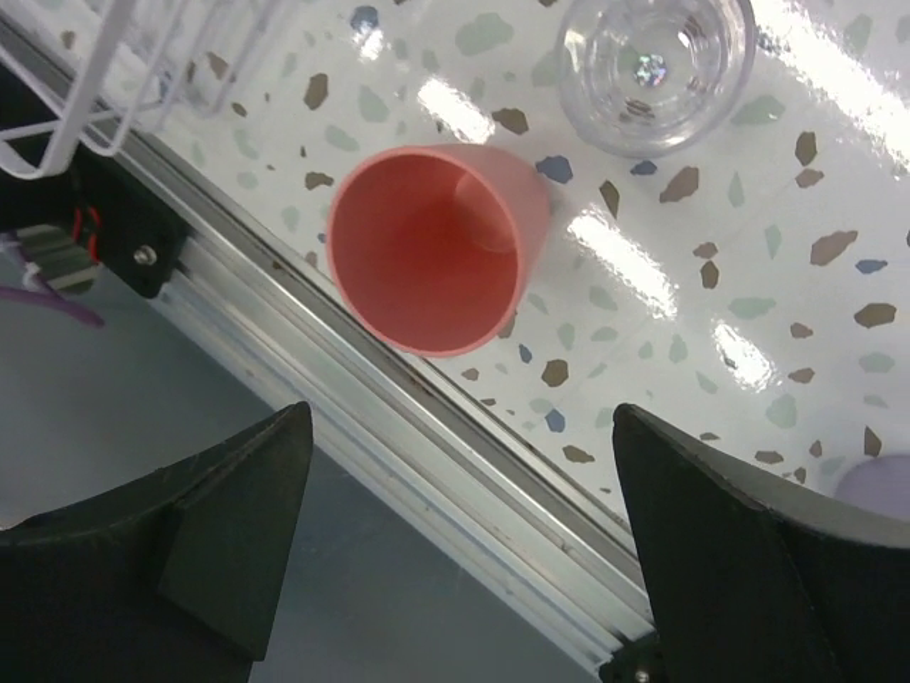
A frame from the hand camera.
<question>Which way must you shift to be aligned with the dish rack at x=108, y=49: left or right?</question>
<answer>left</answer>
<question>How far does the coral-red cup at x=437, y=228 sit to either side of the jaws? Measure in cm.</question>
<answer>left by 1.3 cm</answer>
<question>Give me the depth of the coral-red cup at x=437, y=228. Measure in cm.</question>
<answer>roughly 28.0 cm</answer>
<question>Distance from the jaw tips to the dish rack at x=108, y=49 along the approach axis? Measure in cm.</question>
<answer>roughly 13.5 cm</answer>
